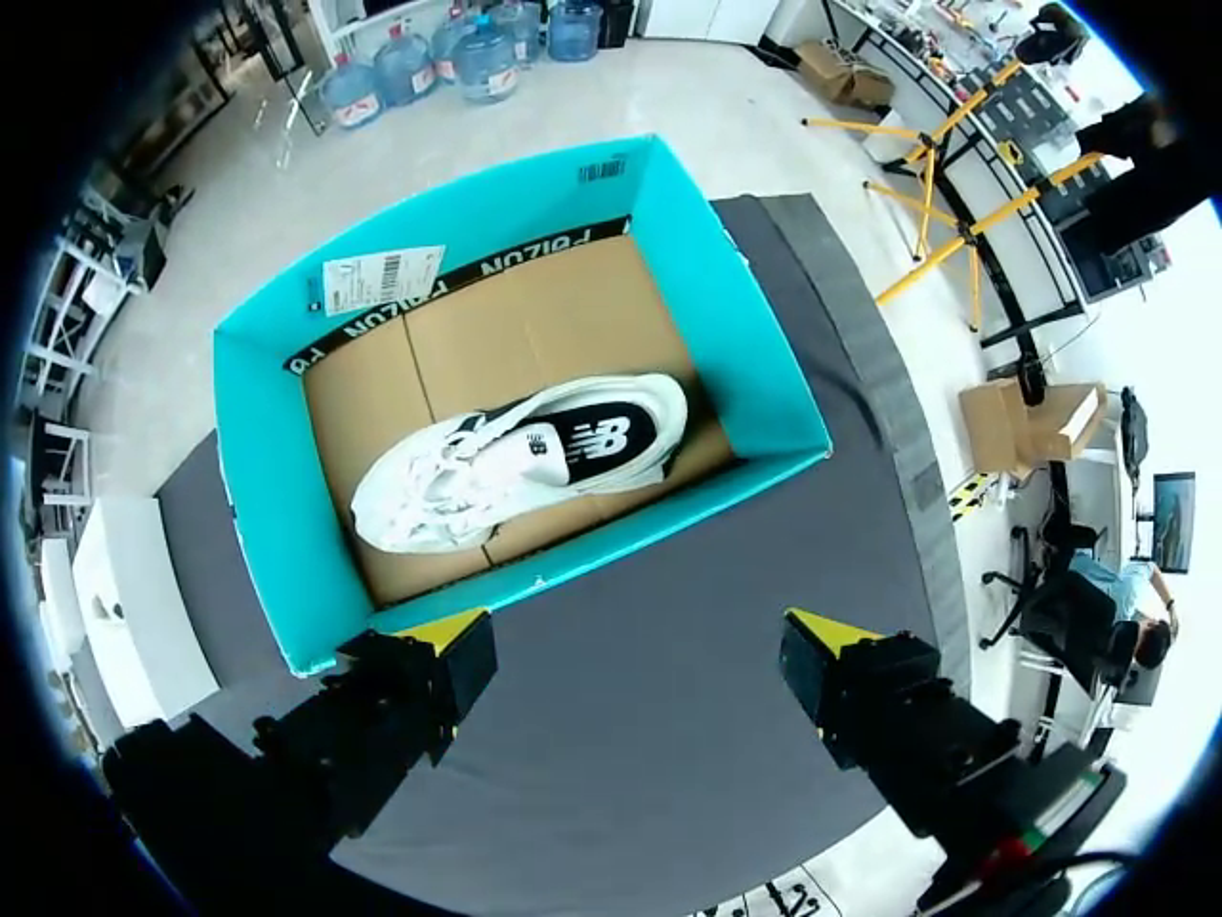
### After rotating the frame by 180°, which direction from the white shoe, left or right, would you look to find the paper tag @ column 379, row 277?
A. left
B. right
B. right

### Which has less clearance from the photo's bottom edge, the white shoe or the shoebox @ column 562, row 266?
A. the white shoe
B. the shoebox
A. the white shoe

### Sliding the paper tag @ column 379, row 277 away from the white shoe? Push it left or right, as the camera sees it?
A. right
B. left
B. left

